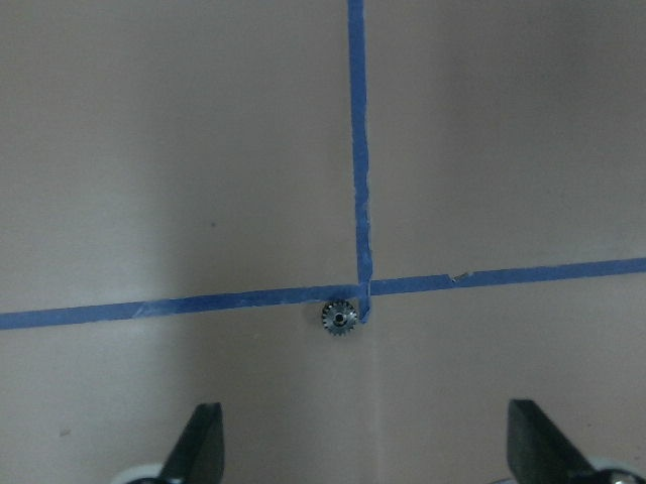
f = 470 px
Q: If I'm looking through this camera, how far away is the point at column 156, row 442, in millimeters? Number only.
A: 296
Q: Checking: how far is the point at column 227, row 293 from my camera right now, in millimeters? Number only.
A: 291
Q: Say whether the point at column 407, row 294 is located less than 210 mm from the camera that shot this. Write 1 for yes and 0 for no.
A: 0
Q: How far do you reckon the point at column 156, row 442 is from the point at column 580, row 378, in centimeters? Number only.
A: 28
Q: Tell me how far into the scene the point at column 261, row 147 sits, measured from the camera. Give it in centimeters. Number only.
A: 28
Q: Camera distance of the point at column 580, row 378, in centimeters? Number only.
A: 32
